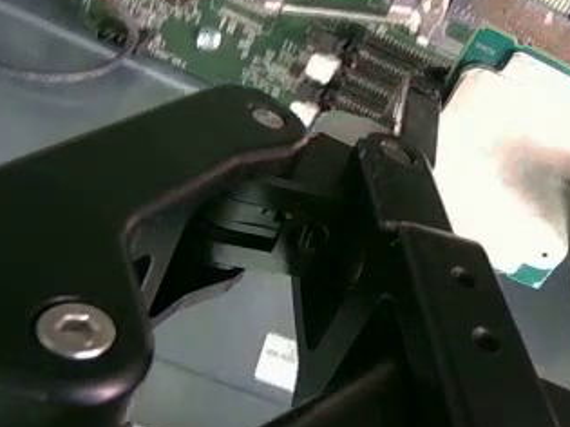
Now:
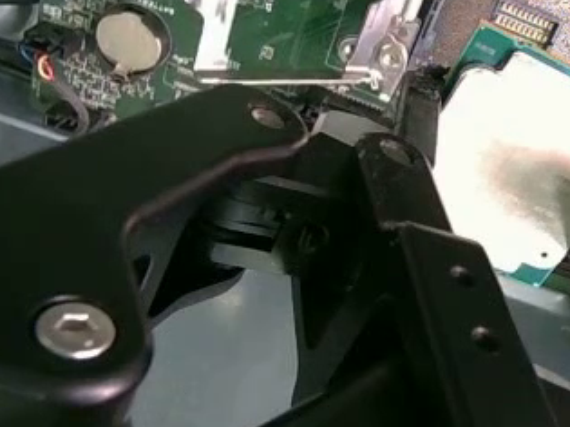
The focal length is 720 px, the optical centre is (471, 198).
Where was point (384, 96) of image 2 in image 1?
[422, 40]
